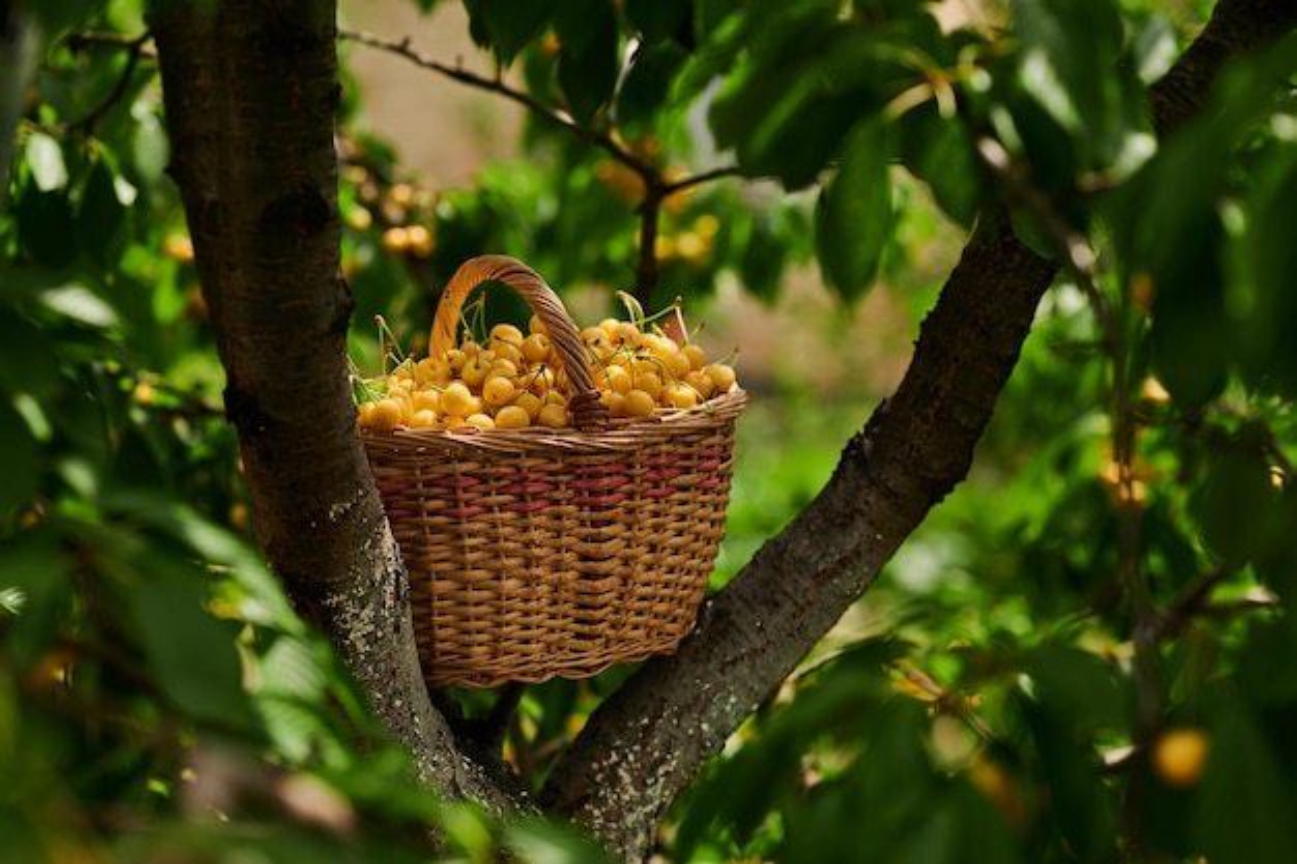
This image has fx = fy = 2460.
- lens-to-wicker basket distance (meters): 1.70
- camera-to-basket handle distance (meters): 1.68
- camera-to-woven basket rim distance (meters): 1.67
- camera depth of the green leaf at (856,212) (meters): 1.21
